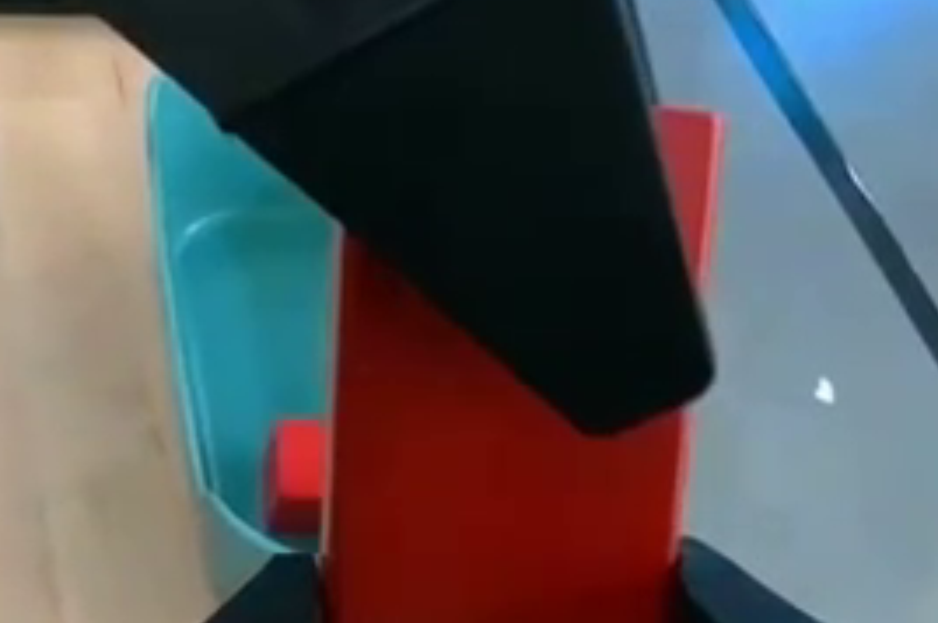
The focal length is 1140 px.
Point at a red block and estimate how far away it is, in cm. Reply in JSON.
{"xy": [505, 519], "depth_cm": 9.3}
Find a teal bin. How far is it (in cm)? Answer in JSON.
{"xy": [250, 239], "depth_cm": 46.3}
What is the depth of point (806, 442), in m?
1.671
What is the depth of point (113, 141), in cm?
47.6
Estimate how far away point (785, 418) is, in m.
1.684
